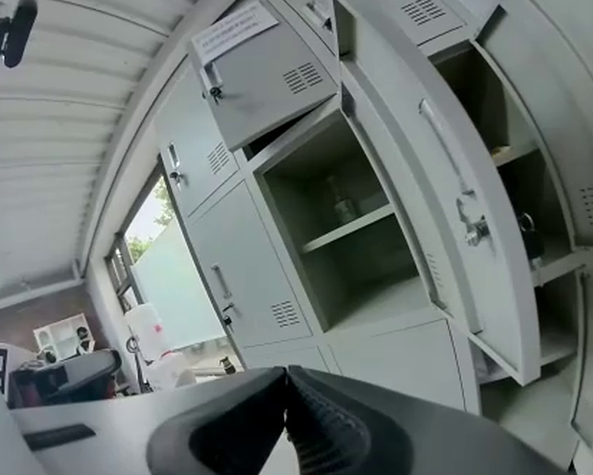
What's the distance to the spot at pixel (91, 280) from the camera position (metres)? About 2.946 metres.
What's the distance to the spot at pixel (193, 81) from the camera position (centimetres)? 58.6 centimetres from the camera.
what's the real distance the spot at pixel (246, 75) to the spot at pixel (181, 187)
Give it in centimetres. It's about 40.0 centimetres.
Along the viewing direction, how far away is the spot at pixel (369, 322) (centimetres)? Maybe 42.5 centimetres.
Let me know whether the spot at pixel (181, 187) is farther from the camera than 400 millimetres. Yes.
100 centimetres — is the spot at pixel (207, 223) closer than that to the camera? Yes.
